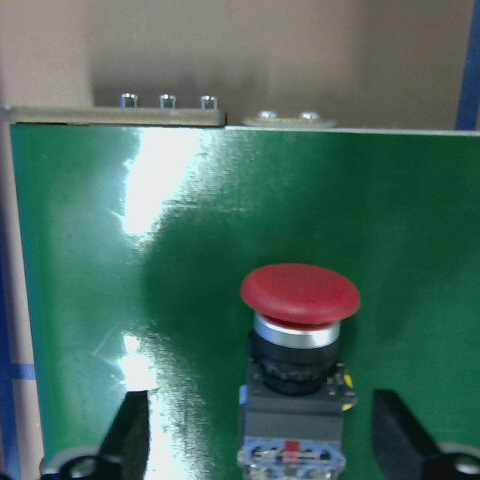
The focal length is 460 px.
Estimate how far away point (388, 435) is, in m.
0.15
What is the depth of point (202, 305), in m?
0.18
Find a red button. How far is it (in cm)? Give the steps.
Location: (300, 295)
Edges: (241, 286), (359, 305)
Apparent span = √((359 - 241)² + (305 - 286)²) = 120 px
True span ≈ 4.4 cm
Distance = focal length × true span / apparent span = 460 × 4.4 / 120 = 16.9 cm
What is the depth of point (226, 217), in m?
0.17
